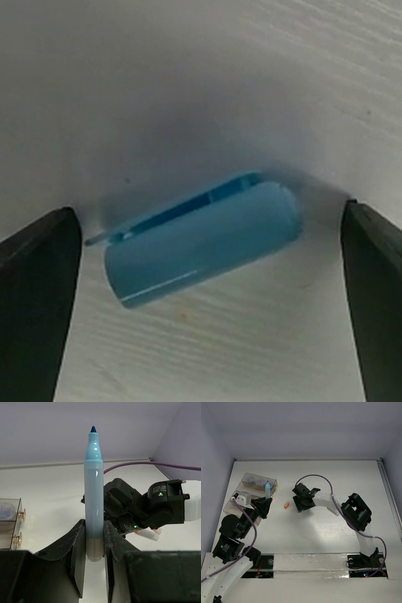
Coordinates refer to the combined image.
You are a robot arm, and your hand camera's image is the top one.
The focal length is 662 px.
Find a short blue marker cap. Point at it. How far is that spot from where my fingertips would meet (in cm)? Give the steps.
Where the fingertips would meet: at (210, 220), depth ≈ 14.9 cm
Short blue marker cap: at (202, 236), depth ≈ 14.2 cm
Ahead = object depth - fingertip depth = 14.2 - 14.9 = -0.7 cm
Right of the fingertips ≈ -0.1 cm
Down from the fingertips ≈ 0.2 cm
Straight-line distance = sqrt(ahead^2 + right^2 + down^2) = sqrt((-0.7)^2 + (-0.1)^2 + 0.2^2) = 0.7 cm
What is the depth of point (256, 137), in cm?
14.7
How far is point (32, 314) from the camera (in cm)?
11.4
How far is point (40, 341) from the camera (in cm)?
11.9
